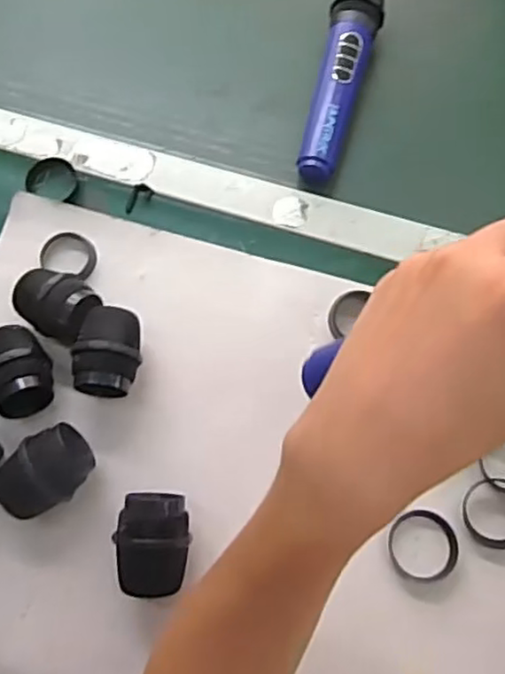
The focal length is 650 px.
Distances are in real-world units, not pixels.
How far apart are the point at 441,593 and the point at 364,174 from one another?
33.9cm

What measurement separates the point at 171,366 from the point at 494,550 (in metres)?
0.252

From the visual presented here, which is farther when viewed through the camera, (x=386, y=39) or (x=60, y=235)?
(x=386, y=39)

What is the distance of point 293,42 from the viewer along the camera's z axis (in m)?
0.585

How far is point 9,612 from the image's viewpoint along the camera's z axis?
0.456 m

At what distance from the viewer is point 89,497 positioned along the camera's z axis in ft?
1.523

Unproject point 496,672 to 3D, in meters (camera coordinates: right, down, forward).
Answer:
(0.151, 0.205, 0.429)

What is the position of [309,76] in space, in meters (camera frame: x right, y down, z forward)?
(0.051, -0.235, 0.568)

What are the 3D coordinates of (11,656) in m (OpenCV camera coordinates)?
(-0.159, 0.206, 0.449)

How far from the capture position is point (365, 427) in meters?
0.233

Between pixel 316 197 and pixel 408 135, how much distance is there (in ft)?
0.439

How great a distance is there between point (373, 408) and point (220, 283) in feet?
0.968

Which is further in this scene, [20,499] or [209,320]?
[209,320]

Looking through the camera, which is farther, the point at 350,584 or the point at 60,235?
the point at 60,235

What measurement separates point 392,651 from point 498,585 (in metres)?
0.080

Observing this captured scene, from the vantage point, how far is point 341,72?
540 mm

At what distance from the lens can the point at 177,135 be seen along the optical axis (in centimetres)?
56.3

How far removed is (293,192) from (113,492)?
27.1 centimetres

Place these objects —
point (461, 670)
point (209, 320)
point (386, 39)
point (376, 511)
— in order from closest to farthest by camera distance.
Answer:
1. point (376, 511)
2. point (461, 670)
3. point (209, 320)
4. point (386, 39)

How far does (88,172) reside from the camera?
545 millimetres

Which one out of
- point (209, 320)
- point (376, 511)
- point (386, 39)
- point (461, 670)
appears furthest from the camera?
point (386, 39)

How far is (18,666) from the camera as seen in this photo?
44.8 centimetres

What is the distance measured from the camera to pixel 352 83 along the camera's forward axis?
1.780 ft
